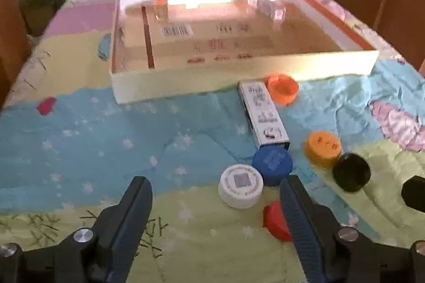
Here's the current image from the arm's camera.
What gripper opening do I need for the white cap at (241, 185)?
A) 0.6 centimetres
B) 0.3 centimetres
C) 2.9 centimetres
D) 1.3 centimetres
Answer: C
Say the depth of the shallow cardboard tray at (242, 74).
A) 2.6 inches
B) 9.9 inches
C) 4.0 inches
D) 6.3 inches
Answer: B
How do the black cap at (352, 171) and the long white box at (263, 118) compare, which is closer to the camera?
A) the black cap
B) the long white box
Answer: A
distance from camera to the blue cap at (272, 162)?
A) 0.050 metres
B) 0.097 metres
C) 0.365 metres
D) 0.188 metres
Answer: D
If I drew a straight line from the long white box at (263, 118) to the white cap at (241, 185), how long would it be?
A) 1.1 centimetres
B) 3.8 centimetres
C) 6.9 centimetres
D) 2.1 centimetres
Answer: C
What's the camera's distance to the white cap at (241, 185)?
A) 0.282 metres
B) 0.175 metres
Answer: B
